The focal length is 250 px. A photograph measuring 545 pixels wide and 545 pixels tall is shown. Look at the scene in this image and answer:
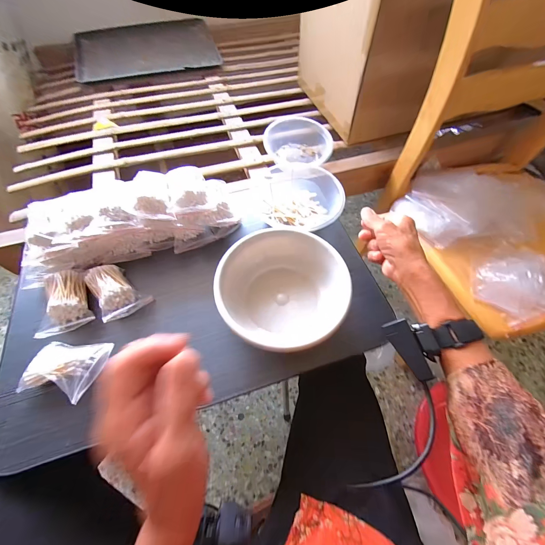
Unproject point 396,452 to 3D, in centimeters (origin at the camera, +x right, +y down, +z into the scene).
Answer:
(34.6, 50.1, 70.6)

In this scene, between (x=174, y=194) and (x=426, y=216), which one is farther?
(x=426, y=216)

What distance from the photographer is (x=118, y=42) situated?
3.252 ft

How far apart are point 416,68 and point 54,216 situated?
769 mm

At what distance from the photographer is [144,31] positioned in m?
1.05

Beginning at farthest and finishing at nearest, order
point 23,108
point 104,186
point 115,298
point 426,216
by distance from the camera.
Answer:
point 23,108
point 426,216
point 104,186
point 115,298

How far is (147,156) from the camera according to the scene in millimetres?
691

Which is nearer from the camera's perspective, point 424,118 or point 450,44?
point 450,44

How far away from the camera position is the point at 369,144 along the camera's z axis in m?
0.71

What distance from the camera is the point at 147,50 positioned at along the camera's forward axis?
960 millimetres

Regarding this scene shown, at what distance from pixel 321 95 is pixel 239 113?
0.833 feet

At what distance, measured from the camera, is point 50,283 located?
0.40m

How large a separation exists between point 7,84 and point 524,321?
1.46 metres

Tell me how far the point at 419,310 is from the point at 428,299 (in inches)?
0.69

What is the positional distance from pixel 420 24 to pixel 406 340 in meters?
0.62

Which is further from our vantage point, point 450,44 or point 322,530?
point 450,44

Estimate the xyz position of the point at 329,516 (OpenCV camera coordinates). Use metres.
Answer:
(0.073, 0.311, 0.323)

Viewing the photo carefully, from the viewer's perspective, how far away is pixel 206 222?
436 millimetres

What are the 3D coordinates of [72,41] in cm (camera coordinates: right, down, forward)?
(-75.5, -87.1, 95.6)

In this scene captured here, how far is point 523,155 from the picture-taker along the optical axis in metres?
0.67

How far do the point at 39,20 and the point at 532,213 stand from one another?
5.246 feet

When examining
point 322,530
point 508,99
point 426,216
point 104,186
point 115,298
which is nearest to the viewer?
point 322,530

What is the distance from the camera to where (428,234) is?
1.822 feet
